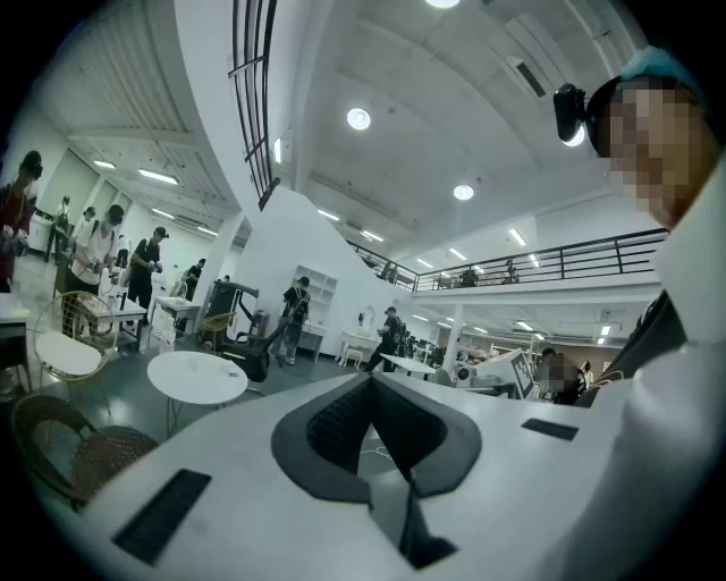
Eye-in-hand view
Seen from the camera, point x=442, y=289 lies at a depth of 5.41 m.
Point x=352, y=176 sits 5.81 m from the camera.
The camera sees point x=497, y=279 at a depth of 4.22 m.
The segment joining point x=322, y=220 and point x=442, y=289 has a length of 4.24 m.
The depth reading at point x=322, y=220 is 4.09 m.
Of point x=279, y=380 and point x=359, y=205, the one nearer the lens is point x=279, y=380.
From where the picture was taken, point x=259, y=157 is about 2.50 m away.
